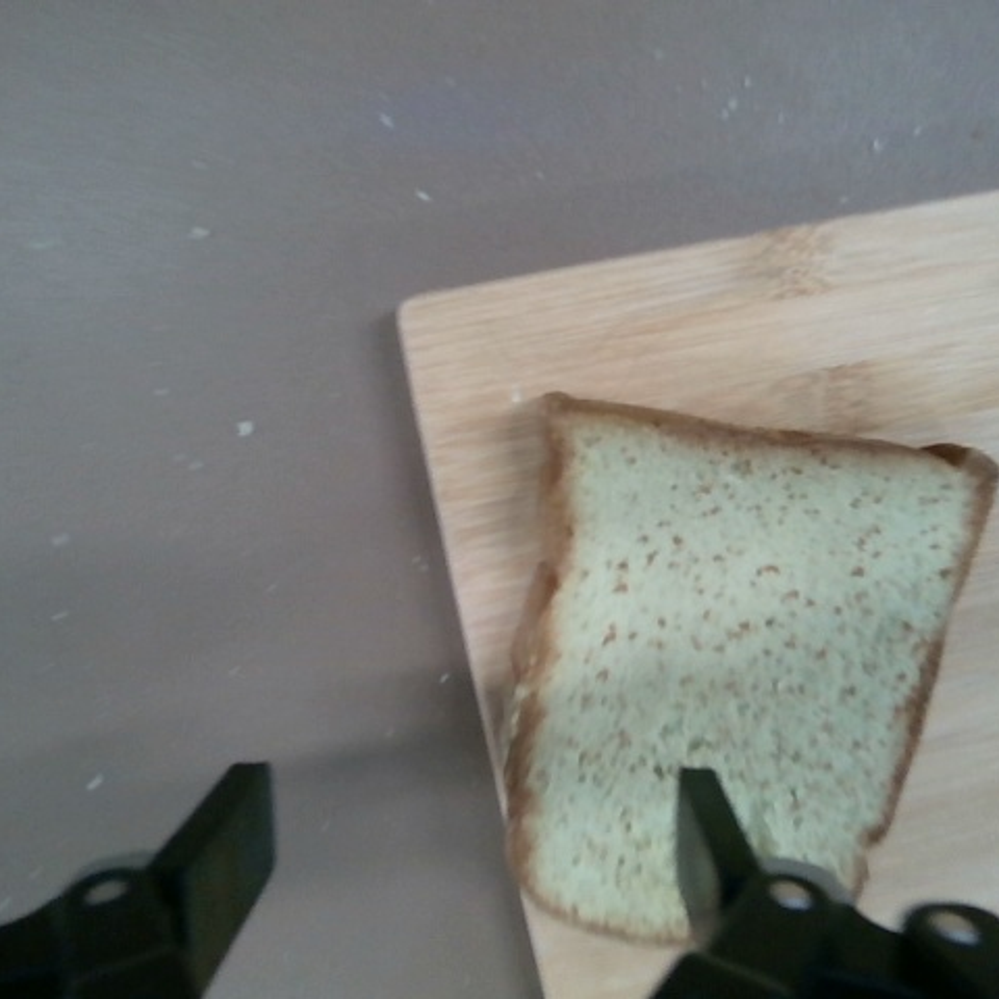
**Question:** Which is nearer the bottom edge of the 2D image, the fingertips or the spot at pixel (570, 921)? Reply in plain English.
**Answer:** The spot at pixel (570, 921) is nearer the bottom of the 2D image than the fingertips.

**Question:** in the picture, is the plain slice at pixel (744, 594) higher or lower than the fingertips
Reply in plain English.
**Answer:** The plain slice at pixel (744, 594) is higher in the picture.

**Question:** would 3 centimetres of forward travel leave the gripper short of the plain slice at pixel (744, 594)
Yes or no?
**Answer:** Yes.

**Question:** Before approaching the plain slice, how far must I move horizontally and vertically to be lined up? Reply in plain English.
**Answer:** The sideways and vertical offset from the gripper's axis to the plain slice is 6.4 centimetres right and 3.2 centimetres up.

